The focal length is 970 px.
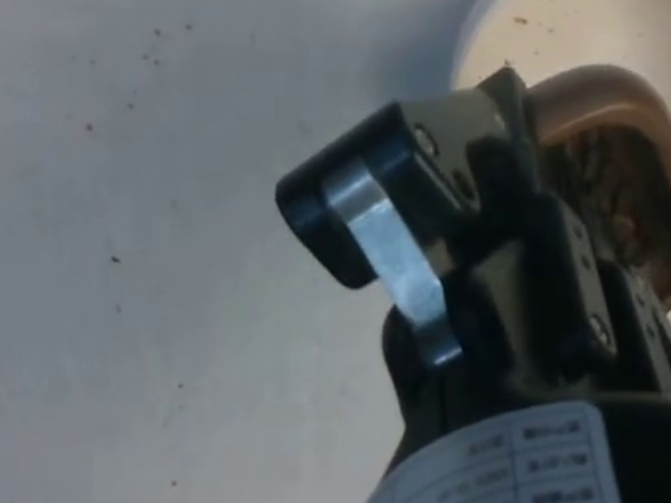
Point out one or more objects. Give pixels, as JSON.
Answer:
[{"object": "cup", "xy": [618, 194]}]

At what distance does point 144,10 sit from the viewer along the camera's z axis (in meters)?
0.406

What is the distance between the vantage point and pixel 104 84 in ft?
1.391

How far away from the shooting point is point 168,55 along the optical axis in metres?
0.418

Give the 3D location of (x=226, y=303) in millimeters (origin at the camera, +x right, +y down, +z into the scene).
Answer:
(-56, 27, 501)

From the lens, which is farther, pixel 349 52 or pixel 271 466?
pixel 271 466

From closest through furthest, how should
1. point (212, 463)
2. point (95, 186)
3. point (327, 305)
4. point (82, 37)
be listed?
point (82, 37) < point (95, 186) < point (327, 305) < point (212, 463)

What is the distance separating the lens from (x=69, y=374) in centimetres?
52.2

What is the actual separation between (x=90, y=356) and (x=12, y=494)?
0.393 ft

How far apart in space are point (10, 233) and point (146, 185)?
69 millimetres

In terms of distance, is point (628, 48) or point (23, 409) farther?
point (23, 409)

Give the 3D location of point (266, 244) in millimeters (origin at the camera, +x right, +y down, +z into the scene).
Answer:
(-34, -4, 481)

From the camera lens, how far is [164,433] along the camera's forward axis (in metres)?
0.554

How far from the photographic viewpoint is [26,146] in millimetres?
439

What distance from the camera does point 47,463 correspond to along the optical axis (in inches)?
22.14

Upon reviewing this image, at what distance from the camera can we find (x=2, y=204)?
45.6 cm

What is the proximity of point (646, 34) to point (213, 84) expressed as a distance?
0.188 metres

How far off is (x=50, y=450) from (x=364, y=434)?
0.177 meters
